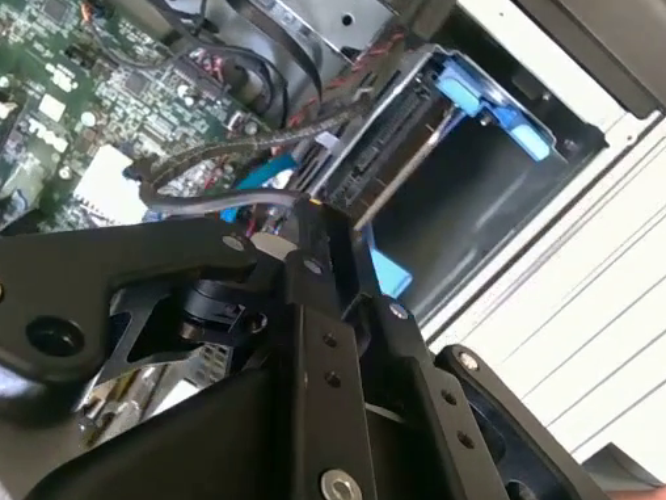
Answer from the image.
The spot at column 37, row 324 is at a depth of 3 in.
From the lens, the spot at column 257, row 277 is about 4 in away.
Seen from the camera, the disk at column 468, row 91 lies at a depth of 7 in.
